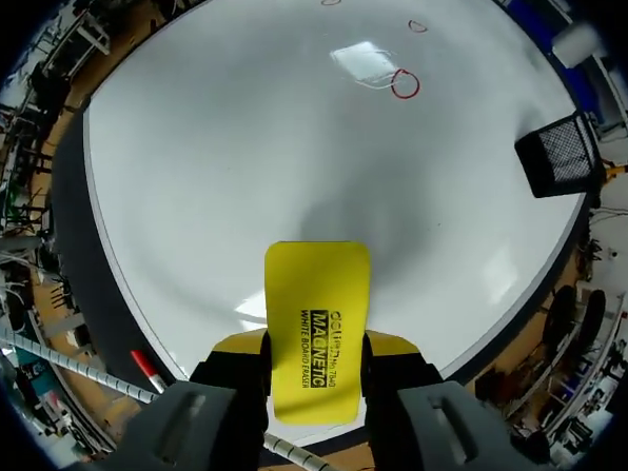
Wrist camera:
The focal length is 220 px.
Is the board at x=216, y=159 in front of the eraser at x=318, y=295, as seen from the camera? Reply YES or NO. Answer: NO
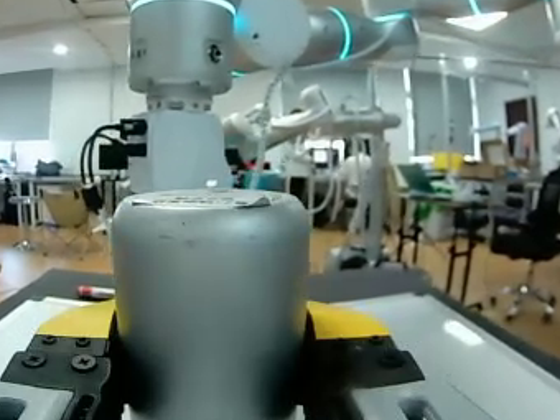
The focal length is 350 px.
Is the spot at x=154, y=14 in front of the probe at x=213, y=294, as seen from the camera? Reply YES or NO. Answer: NO
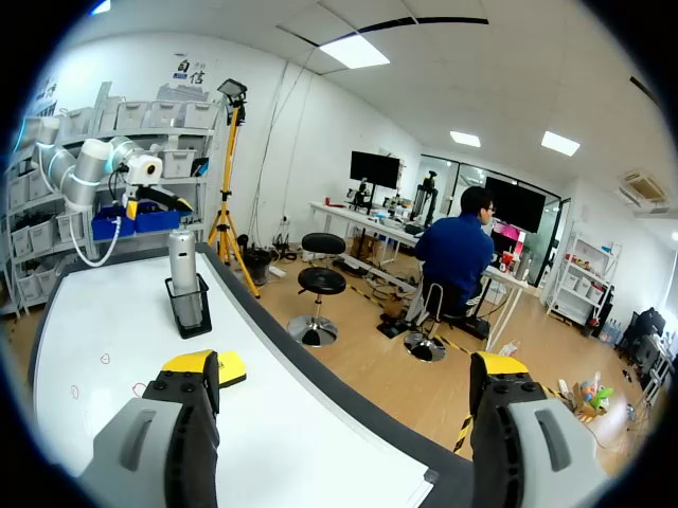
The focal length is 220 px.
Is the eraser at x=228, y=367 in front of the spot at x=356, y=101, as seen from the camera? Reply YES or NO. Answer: YES
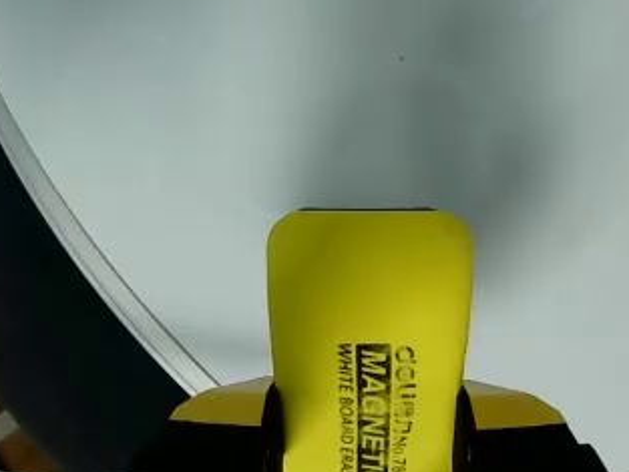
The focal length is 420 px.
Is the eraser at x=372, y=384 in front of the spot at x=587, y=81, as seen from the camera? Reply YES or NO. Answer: YES
